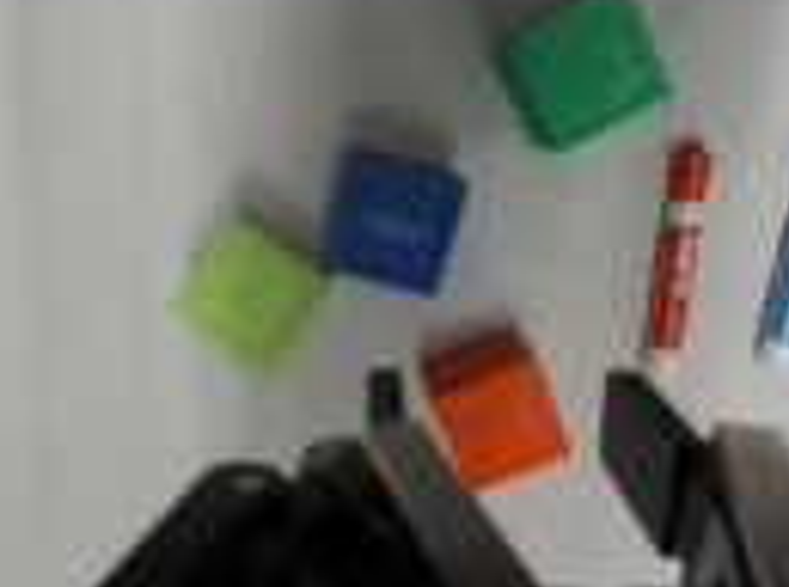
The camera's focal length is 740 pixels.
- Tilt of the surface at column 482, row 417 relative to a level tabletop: 3°
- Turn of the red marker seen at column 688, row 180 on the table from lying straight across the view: 86°
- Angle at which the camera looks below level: 76°
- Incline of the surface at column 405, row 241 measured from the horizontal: 2°
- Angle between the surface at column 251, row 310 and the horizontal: 1°
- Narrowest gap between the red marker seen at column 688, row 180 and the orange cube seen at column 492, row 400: 6 cm
